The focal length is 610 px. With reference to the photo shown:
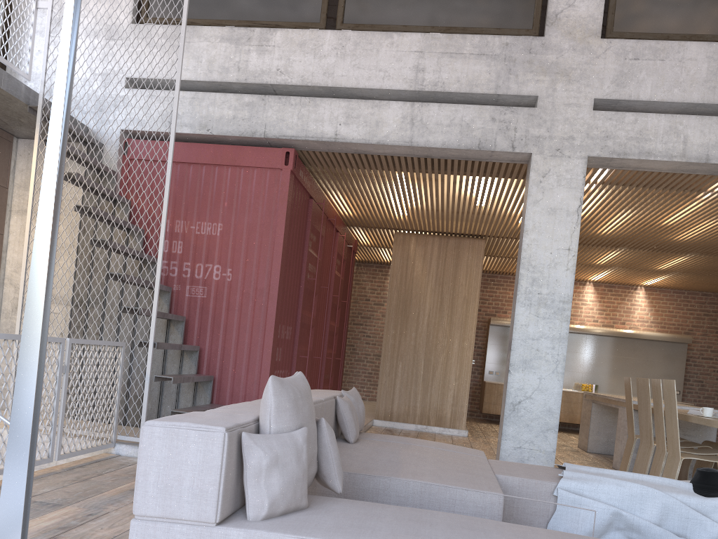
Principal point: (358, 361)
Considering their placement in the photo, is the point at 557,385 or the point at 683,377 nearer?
the point at 557,385

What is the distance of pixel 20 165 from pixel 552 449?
21.0 feet

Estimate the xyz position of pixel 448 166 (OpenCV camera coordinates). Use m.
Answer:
(0.97, -2.13, 6.69)

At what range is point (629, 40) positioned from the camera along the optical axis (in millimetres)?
5886

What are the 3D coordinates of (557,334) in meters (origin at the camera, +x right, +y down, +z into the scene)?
(1.93, -0.27, 5.96)

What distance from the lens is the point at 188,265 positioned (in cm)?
661

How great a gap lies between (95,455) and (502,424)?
384 cm

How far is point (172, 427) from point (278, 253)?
4.43 metres

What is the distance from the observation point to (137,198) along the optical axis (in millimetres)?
6697

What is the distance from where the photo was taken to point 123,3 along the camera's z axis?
6602mm

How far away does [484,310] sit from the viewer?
13.8 m

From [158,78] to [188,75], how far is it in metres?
0.33

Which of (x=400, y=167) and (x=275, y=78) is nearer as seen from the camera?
(x=275, y=78)

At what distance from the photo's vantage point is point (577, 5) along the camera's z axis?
595 cm

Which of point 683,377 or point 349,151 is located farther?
point 683,377

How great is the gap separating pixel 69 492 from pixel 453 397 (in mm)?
6817

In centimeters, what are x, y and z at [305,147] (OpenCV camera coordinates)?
(-57, -229, 656)

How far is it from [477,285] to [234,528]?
27.1 ft

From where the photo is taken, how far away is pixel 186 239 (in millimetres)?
6611

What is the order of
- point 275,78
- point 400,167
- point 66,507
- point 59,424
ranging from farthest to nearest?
point 400,167, point 275,78, point 59,424, point 66,507

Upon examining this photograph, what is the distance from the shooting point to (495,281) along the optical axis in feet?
45.2

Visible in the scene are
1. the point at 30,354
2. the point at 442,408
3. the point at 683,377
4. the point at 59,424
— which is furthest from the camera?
the point at 683,377

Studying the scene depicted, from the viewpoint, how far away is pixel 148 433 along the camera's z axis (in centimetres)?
225
